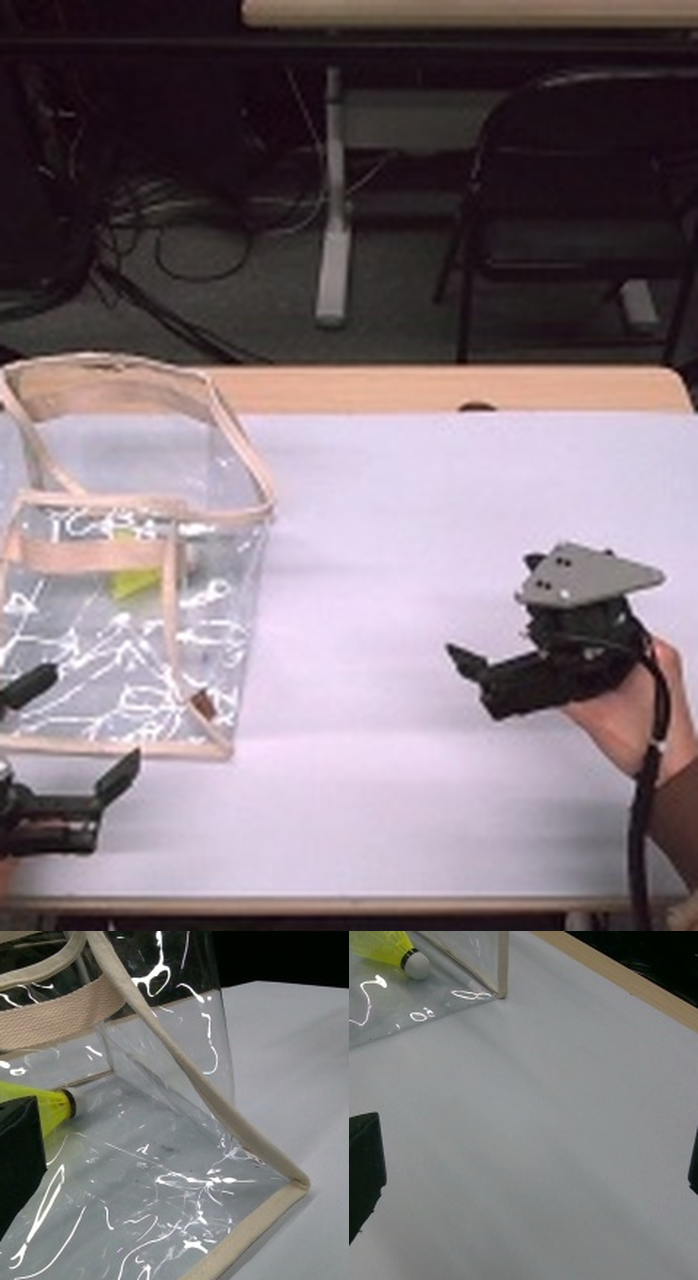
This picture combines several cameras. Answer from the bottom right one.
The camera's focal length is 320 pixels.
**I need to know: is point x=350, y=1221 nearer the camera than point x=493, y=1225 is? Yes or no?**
Yes.

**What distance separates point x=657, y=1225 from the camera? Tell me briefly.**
Depth: 0.210 m.

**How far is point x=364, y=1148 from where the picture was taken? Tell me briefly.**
Roughly 0.074 m.

